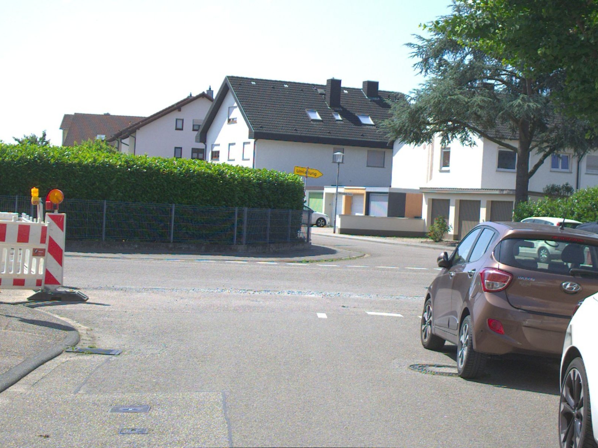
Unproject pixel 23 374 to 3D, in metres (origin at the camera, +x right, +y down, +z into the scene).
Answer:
(-2.36, 1.28, 10.97)

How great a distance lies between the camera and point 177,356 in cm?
1282

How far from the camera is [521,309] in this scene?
11529 mm

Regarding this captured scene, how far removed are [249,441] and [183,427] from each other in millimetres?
696

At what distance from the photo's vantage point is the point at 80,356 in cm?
1284

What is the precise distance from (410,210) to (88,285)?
5406 centimetres

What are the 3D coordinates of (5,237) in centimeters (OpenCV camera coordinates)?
(-408, 19, 1775)

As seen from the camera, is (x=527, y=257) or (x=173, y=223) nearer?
(x=527, y=257)

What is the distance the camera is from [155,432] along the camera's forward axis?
8.47 meters

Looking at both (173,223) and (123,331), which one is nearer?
(123,331)

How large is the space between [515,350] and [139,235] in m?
23.5

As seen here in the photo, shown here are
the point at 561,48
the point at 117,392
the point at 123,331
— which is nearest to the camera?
the point at 117,392

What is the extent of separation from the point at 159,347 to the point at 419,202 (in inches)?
2387

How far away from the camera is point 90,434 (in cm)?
851

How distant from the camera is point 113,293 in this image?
63.2 ft

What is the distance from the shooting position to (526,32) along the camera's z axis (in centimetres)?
1630

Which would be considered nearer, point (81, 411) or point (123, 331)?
point (81, 411)

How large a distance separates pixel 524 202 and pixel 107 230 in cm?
3228

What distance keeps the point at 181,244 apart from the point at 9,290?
15.8 meters

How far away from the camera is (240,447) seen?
7957 millimetres

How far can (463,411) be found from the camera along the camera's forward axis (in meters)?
9.97

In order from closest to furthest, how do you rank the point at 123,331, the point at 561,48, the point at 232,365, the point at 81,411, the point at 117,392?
the point at 81,411
the point at 117,392
the point at 232,365
the point at 123,331
the point at 561,48

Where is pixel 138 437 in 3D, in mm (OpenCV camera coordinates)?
(-1038, 1370, 8254)
